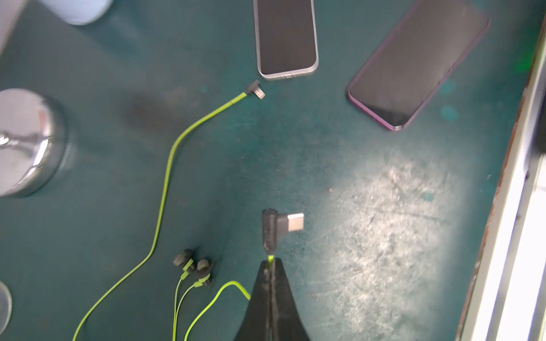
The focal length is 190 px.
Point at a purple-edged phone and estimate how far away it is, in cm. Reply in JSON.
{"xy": [442, 27], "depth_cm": 21.2}
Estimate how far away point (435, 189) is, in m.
0.20
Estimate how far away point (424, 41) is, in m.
0.21
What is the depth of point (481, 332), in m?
0.17
